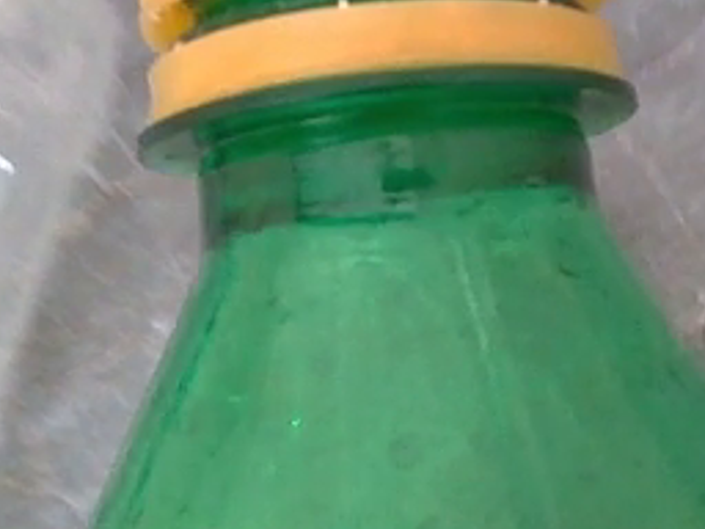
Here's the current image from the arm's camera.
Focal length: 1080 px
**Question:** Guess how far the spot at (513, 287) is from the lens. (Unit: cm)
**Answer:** 6.5 cm

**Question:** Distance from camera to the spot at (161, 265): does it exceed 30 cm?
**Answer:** no

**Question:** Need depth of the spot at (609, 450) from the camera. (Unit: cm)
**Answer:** 6.0 cm

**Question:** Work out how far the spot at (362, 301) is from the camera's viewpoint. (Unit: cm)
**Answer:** 6.5 cm

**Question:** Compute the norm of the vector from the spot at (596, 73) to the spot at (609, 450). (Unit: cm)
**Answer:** 2.7 cm

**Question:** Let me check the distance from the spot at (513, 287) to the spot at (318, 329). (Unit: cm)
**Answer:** 1.2 cm

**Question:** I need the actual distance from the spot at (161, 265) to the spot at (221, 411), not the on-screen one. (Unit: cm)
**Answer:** 9.7 cm

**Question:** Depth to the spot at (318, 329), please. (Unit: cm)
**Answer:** 6.5 cm

